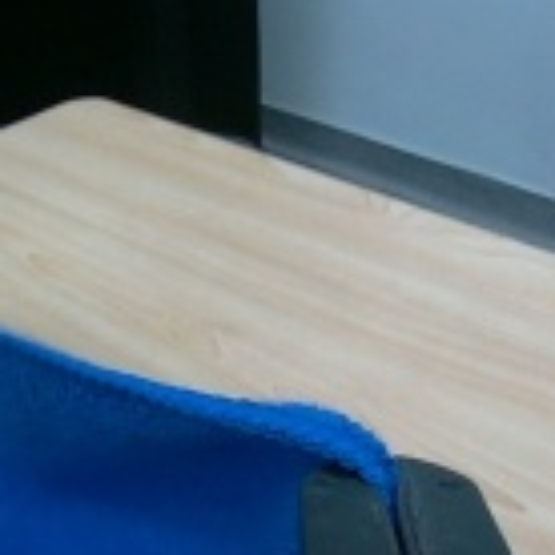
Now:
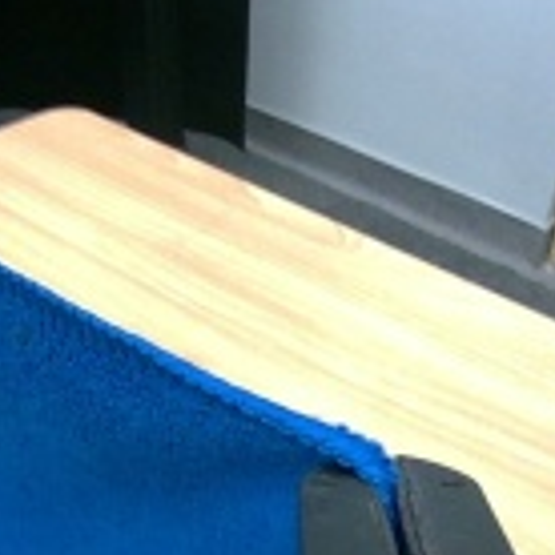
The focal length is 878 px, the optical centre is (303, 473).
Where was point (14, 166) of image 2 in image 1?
[34, 156]
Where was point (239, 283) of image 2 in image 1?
[268, 252]
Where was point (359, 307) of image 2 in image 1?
[392, 267]
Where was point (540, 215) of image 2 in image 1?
out of view
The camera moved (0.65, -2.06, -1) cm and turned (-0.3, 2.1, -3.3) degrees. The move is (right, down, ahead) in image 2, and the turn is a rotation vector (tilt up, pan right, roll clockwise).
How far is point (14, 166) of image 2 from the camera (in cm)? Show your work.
Same point in image 1: (34, 156)
Lens distortion: small
With the camera's turn undone = (34, 156) rotated by (0.3, -2.1, 3.3) degrees = (17, 131)
Disparity in y = 131 − 166 = -35 px
Pixels from centre = 131 − 473 = -342 px
Depth = (focal length × move down − pixels from centre × move ahead) ÷ disparity = (878 × (-2.06) − (-342) × (-1)) ÷ (-35) = (-1808.68 − 342) ÷ (-35) = -2150.68 ÷ (-35) = 61.4 cm
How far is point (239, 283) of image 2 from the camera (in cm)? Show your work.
Same point in image 1: (268, 252)
Lens distortion: small
With the camera's turn undone = (268, 252) rotated by (0.3, -2.1, 3.3) degrees = (249, 244)
Disparity in y = 244 − 283 = -39 px
Pixels from centre = 244 − 473 = -229 px
Depth = (focal length × move down − pixels from centre × move ahead) ÷ disparity = (878 × (-2.06) − (-229) × (-1)) ÷ (-39) = (-1808.68 − 229) ÷ (-39) = -2037.68 ÷ (-39) = 52.2 cm
